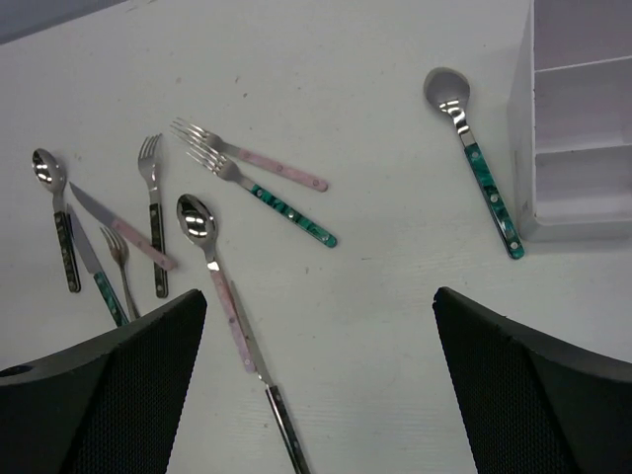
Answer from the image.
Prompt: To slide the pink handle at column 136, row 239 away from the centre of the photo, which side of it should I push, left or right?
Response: Right.

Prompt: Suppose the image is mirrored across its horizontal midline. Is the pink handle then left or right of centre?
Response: Left.

